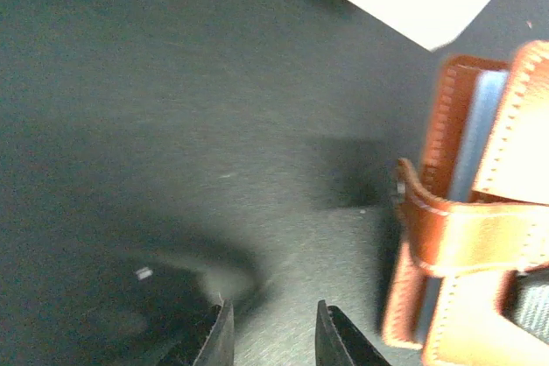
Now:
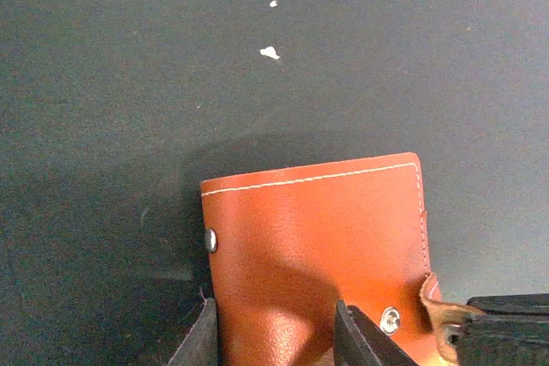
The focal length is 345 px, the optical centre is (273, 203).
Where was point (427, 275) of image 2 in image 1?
out of view
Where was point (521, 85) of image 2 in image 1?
out of view
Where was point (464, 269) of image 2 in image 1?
out of view
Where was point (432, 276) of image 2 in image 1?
out of view
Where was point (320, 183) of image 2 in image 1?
out of view
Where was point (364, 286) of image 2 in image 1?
out of view
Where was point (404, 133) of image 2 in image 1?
out of view
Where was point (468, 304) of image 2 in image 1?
on the gripper
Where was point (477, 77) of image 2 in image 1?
out of view
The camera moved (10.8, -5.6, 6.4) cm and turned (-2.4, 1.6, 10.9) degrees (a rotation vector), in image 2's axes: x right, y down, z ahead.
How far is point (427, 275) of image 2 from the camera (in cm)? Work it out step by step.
In image 1: out of view, so can't triangulate
Estimated depth: about 11.8 cm
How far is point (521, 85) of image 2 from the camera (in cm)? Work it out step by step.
In image 1: out of view, so can't triangulate
Estimated depth: about 18.7 cm
